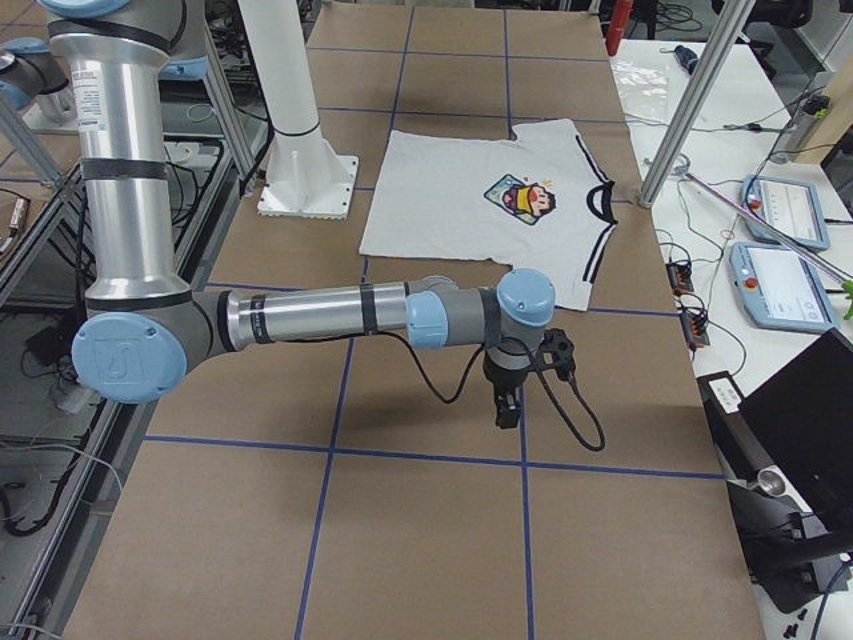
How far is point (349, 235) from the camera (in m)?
1.382
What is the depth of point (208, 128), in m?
1.285
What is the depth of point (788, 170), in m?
1.710
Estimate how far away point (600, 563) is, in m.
0.904
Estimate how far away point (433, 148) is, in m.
1.603
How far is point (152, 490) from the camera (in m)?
0.980
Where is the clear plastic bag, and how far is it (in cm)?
(648, 91), 197.1 cm
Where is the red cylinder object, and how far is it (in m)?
(619, 22), 2.020 m
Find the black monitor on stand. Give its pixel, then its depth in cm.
(792, 518), 99.4 cm
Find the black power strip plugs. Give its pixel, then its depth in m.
(695, 324), 1.292 m
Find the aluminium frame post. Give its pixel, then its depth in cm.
(732, 23), 101.3 cm
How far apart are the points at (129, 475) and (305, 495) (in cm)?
36.1
